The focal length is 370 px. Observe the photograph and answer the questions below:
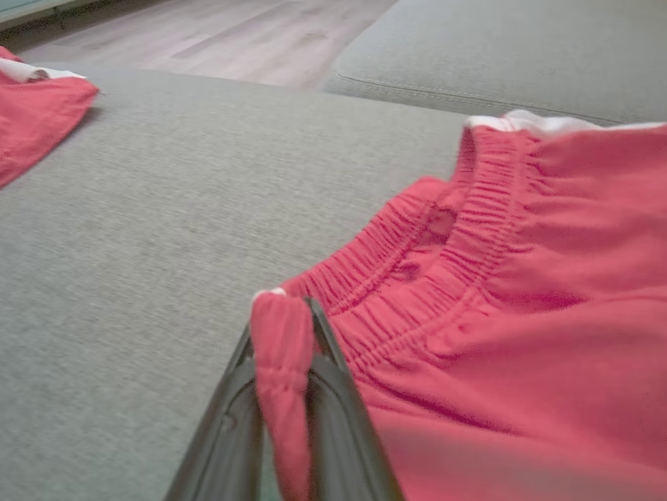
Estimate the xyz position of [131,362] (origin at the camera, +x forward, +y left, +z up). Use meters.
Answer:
(0.110, 0.065, -0.036)

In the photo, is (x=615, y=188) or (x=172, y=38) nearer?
(x=615, y=188)

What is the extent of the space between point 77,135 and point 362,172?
182 millimetres

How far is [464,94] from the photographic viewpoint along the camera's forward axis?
1.401 feet

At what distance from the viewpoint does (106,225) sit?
0.515 ft

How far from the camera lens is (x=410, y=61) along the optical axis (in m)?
0.46

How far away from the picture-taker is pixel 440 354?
0.352 feet

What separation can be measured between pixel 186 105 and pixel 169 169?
99 mm

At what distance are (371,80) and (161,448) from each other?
17.53 inches

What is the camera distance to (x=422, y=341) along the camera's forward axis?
11.1 cm

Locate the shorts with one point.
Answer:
[589,282]

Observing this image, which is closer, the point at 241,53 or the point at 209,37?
the point at 241,53

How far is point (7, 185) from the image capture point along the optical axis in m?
0.18

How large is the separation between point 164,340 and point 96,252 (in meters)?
0.06

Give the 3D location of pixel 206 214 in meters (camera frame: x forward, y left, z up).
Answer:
(0.165, 0.058, 0.017)

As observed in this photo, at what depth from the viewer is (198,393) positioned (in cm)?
10.4

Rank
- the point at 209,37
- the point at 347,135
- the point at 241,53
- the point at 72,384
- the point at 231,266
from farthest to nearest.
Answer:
the point at 209,37 → the point at 241,53 → the point at 347,135 → the point at 231,266 → the point at 72,384

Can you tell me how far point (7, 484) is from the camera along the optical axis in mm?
83
